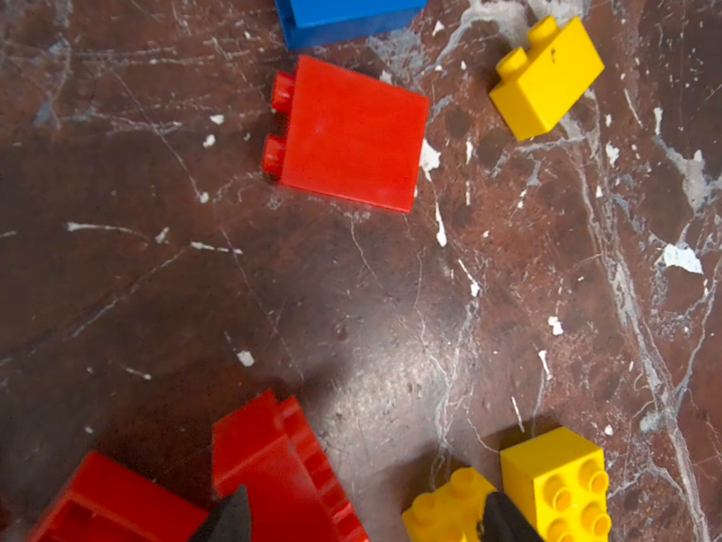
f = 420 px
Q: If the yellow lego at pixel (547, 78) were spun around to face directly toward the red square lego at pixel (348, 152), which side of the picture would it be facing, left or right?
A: left
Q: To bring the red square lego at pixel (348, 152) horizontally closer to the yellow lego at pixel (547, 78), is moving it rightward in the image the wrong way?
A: no
